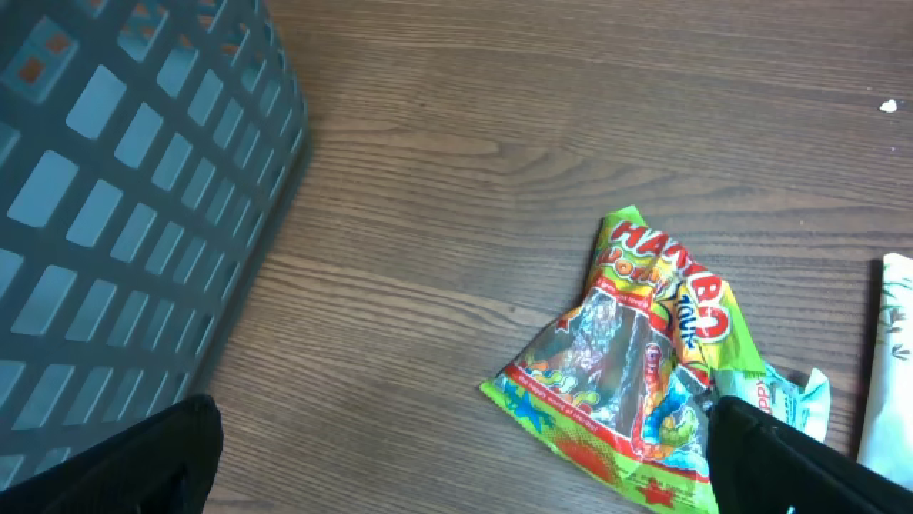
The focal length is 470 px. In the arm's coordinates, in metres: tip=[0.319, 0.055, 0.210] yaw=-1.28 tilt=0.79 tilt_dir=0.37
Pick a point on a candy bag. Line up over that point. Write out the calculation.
Candy bag: at (604, 387)
Where the gripper would land: (483, 421)
Error right in the image ~ 0.070 m
Error up in the image ~ 0.019 m
Image right, in the arm's axes = (cos(yaw), sin(yaw)) = (cos(-1.28), sin(-1.28)) = (0.287, -0.958)
Image up, in the arm's axes = (-sin(yaw), cos(yaw)) = (0.958, 0.287)
Move = error right * image right + error up * image up = 0.070 * (0.287, -0.958) + 0.019 * (0.958, 0.287) = (0.038, -0.062) m
Target = tip + move = (0.319, 0.055) + (0.038, -0.062) = (0.357, -0.007) m
Length of the move = sqrt(0.038**2 + (-0.062)**2) = 0.073 m
Already lined up (within 0.02 m)? 0.073 >= 0.02, so no
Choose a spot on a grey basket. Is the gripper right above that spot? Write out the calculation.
Grey basket: at (157, 147)
Where the gripper would land: (483, 421)
Error right in the image ~ -0.139 m
Error up in the image ~ 0.114 m
Image right, in the arm's axes = (cos(yaw), sin(yaw)) = (cos(-1.28), sin(-1.28)) = (0.287, -0.958)
Image up, in the arm's axes = (-sin(yaw), cos(yaw)) = (0.958, 0.287)
Move = error right * image right + error up * image up = -0.139 * (0.287, -0.958) + 0.114 * (0.958, 0.287) = (0.069, 0.166) m
Target = tip + move = (0.319, 0.055) + (0.069, 0.166) = (0.388, 0.221) m
Length of the move = sqrt(0.069**2 + 0.166**2) = 0.180 m
Lined up (within 0.02 m)? 0.180 >= 0.02, so no
